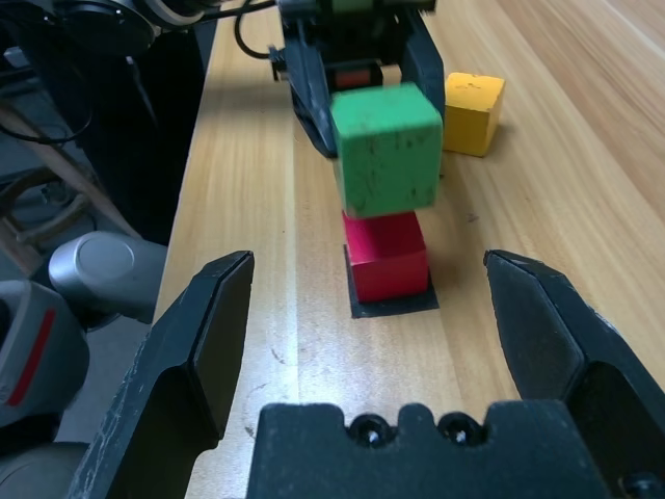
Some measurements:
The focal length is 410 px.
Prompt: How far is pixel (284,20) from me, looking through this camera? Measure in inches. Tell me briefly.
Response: 7.9 in, roughly.

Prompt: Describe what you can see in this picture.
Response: Another robot gripper holds a green block just above a red block on a wooden table, with a yellow block behind them and dark gripper fingers in the foreground.

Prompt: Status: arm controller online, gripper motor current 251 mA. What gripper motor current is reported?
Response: 251 mA

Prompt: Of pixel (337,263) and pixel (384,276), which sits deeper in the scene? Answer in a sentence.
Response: Pixel (337,263) is further.

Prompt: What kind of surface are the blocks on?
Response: They are on a light brown wooden tabletop.

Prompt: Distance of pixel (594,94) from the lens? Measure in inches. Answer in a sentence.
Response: Pixel (594,94) sits about 12.3 in away.

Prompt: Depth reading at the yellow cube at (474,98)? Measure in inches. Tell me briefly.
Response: Around 10.6 in.

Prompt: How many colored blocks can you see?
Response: There are three colored blocks.

